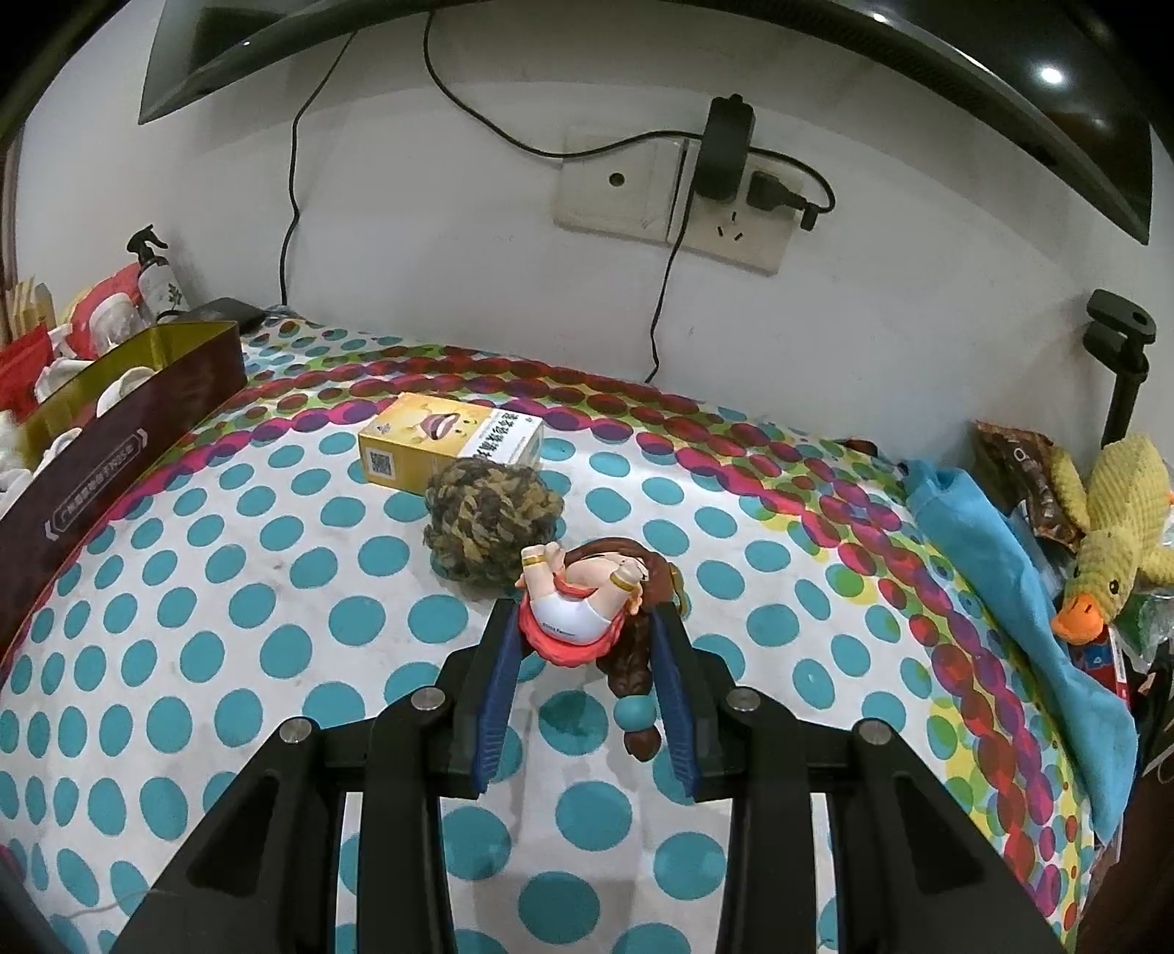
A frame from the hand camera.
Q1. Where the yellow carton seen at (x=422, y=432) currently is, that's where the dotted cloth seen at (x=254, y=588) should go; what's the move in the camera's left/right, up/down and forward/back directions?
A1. 0.066 m to the right; 0.073 m up; 0.055 m forward

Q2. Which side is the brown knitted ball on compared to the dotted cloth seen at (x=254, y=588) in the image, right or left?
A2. right

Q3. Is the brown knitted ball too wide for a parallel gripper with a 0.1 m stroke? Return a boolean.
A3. false

